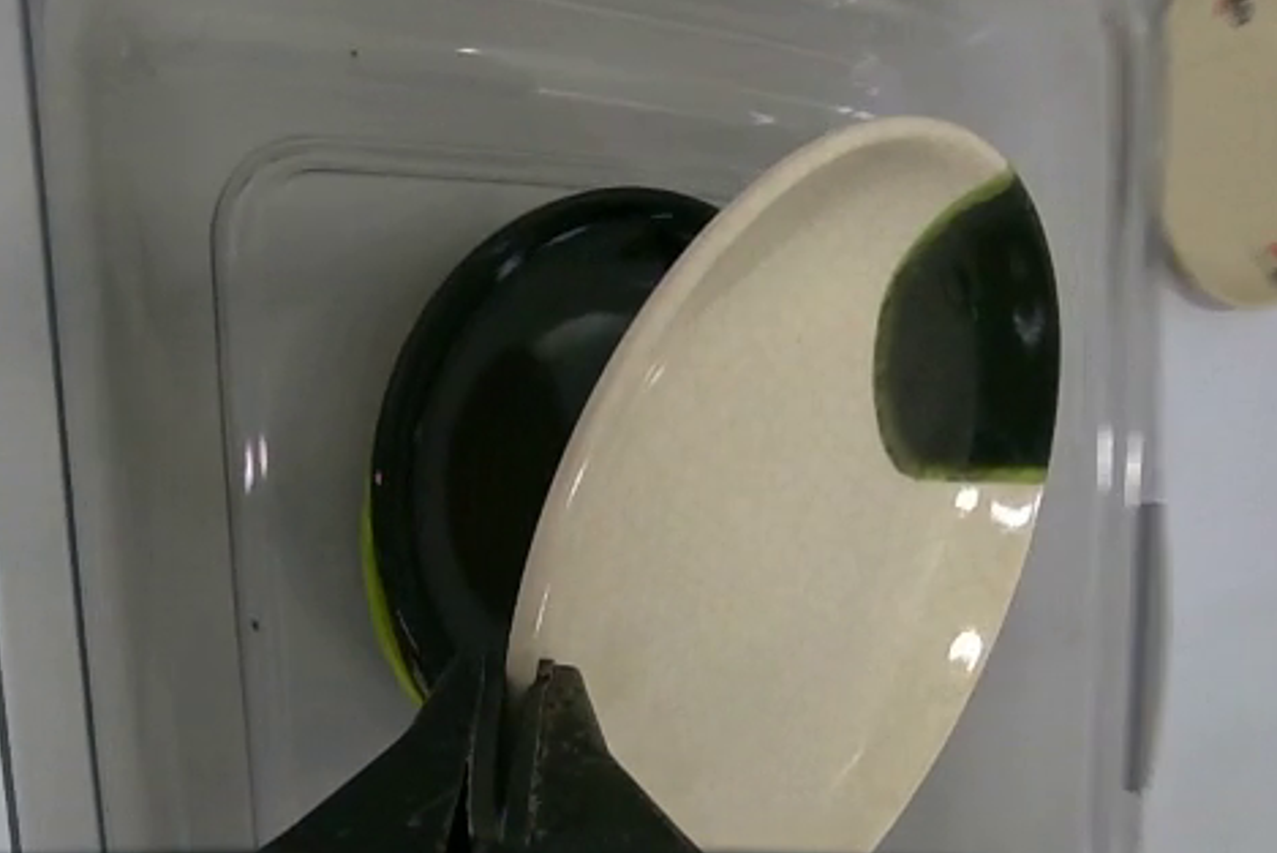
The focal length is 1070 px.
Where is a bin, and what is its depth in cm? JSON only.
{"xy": [132, 442], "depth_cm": 26.1}
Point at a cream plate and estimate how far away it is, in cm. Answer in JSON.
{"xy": [782, 554], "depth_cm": 19.8}
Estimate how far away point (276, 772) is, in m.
0.288
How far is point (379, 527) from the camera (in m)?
0.262
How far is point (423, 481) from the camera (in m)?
0.261
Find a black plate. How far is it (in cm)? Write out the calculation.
Location: (486, 418)
Edges: (381, 634), (604, 188)
Size in pixels = sqrt((604 - 381)**2 + (634 - 188)**2) = 499 px
Real size ~ 12.6 cm
Depth = focal length * real size / size in pixels = 1070 * 12.6 / 499 = 27.0 cm
